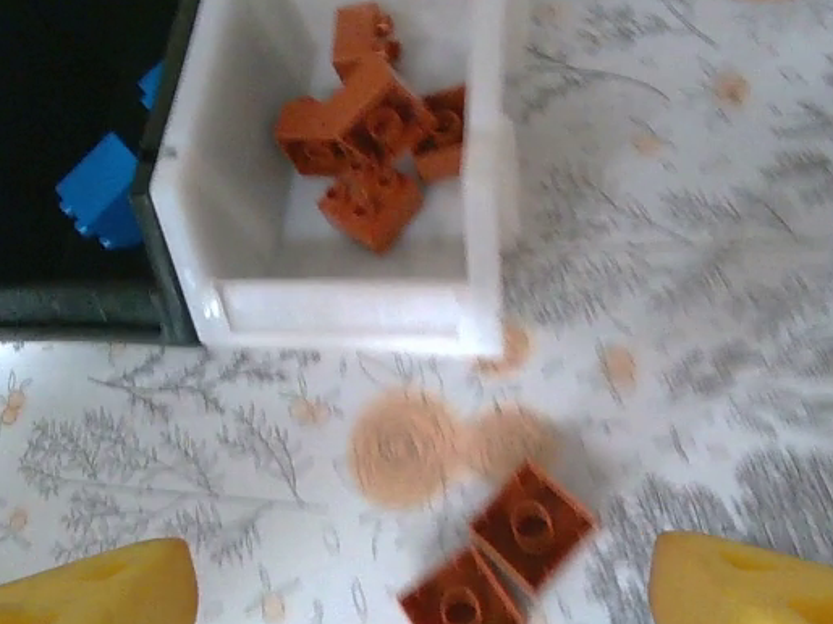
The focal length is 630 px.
Estimate depth: the reddish-brown lego at (531, 526). Answer in m. Format: JSON

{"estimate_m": 0.209}

Before I do anything, I need to know how wide the reddish-brown lego at (531, 526) is. Answer in m. Format: JSON

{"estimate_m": 0.029}

Distance of the reddish-brown lego at (531, 526) relative to the brown lego at (460, 610) (m)? Format: JSON

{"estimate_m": 0.036}

If I'm looking through this camera, how far away is the brown lego at (460, 610) (m)? Format: JSON

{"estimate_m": 0.206}

